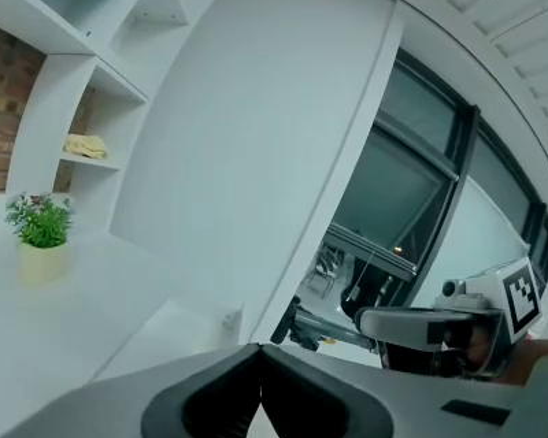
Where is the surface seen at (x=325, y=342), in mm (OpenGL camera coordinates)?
(357, -819, -1222)

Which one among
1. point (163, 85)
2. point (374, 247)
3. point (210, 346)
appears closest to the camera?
point (210, 346)

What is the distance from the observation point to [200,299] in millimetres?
640

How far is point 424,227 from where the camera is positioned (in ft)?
4.575

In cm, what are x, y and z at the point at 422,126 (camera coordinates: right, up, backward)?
(113.7, 72.6, -137.2)

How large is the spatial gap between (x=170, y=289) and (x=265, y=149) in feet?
2.319

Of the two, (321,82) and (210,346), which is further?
(321,82)

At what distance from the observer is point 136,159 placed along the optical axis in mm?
880

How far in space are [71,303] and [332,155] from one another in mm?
1063

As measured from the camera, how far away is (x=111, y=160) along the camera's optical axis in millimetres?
564

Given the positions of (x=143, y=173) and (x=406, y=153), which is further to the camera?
(x=406, y=153)

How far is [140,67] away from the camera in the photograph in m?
0.547

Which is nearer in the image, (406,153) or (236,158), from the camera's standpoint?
(236,158)

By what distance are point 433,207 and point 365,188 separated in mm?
609

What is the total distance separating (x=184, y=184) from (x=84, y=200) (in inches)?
17.03

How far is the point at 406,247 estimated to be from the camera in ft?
4.731

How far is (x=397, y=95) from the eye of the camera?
1343mm

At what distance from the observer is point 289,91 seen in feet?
3.006

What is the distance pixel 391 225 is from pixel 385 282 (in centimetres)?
44.1

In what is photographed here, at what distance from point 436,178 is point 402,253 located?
0.624 metres

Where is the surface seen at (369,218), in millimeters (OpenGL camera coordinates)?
(652, 13, -1368)

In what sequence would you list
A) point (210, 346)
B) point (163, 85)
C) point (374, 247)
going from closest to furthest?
1. point (210, 346)
2. point (163, 85)
3. point (374, 247)

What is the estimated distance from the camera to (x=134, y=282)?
45.3cm
